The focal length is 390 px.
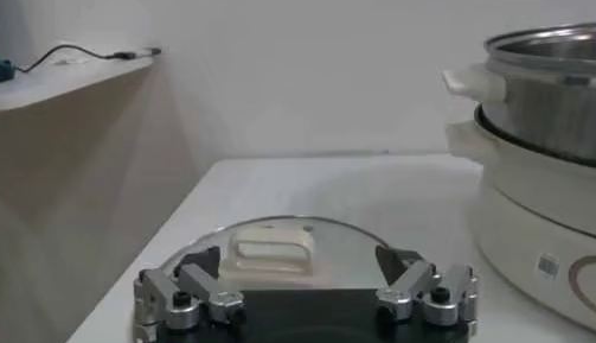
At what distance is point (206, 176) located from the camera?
0.709m

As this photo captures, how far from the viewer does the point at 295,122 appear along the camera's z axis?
735 millimetres

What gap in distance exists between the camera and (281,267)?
0.388m

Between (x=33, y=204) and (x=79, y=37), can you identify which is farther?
(x=33, y=204)

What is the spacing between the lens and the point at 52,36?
0.724 m

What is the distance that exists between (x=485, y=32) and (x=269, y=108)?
378 mm

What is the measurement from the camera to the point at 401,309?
163 millimetres

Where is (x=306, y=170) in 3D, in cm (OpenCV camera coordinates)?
(1.3, -0.2, 69.5)

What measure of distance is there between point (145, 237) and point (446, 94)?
0.703m

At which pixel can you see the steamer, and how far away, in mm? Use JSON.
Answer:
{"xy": [571, 164], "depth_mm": 294}

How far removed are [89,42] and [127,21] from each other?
9.3 centimetres

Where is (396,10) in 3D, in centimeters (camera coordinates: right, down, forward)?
(15.7, -25.9, 63.3)

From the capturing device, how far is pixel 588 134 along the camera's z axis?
0.283 metres

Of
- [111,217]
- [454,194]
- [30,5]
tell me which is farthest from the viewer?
[111,217]

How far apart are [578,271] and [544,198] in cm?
5.9

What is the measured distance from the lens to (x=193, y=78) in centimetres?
72.5

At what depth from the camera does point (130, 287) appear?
0.426m
